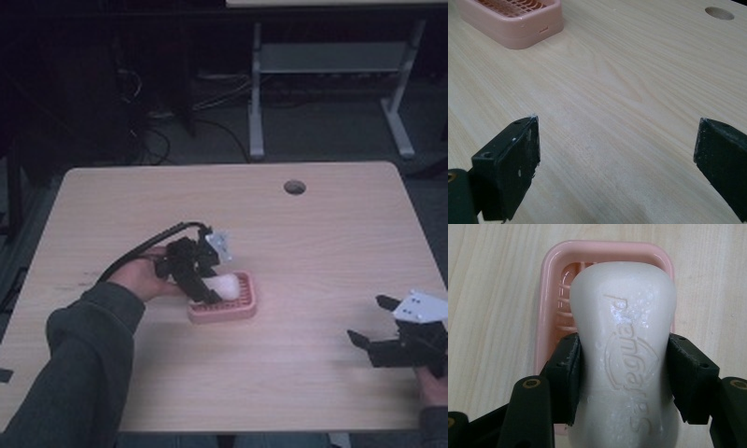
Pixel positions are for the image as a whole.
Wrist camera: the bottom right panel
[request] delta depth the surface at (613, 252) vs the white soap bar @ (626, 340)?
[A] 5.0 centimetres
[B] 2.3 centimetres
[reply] [A] 5.0 centimetres
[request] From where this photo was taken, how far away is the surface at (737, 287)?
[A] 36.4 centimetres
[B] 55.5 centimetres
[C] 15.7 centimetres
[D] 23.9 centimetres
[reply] [C] 15.7 centimetres
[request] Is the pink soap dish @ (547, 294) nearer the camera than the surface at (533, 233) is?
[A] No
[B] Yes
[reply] [B] Yes
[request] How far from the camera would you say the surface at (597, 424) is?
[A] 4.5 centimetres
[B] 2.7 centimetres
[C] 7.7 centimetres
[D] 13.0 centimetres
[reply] [C] 7.7 centimetres
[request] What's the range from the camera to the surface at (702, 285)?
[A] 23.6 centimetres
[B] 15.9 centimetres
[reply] [B] 15.9 centimetres
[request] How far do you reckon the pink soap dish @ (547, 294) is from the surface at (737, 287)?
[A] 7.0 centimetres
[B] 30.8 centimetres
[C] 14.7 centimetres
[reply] [C] 14.7 centimetres
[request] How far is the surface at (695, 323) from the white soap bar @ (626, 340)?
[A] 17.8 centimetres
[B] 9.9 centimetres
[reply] [B] 9.9 centimetres
